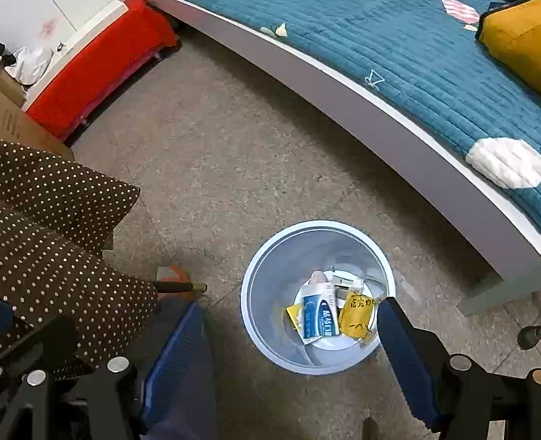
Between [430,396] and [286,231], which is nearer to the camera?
[430,396]

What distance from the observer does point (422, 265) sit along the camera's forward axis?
65.0 centimetres

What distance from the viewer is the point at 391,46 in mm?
377

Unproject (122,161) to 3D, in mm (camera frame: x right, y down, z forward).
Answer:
(-592, -232, 1107)

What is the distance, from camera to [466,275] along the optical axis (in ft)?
1.99

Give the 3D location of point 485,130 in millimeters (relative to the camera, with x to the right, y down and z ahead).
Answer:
(248, -107, 281)

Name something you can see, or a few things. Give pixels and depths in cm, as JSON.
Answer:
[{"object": "blue box", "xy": [319, 315], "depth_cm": 62.7}, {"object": "bin", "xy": [261, 265], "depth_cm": 51.0}]

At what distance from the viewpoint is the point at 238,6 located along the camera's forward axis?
0.57 metres

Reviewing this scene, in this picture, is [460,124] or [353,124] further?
[353,124]

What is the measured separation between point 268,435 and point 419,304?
18.82 inches

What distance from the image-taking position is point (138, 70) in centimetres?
137.1

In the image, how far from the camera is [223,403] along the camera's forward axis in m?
0.66

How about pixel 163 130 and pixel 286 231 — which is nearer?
pixel 286 231

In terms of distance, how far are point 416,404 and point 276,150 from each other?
0.86 metres

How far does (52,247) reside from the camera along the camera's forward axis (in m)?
0.27

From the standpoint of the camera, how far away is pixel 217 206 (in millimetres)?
879

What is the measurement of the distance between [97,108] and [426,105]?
1587 millimetres

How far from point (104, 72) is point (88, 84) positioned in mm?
94
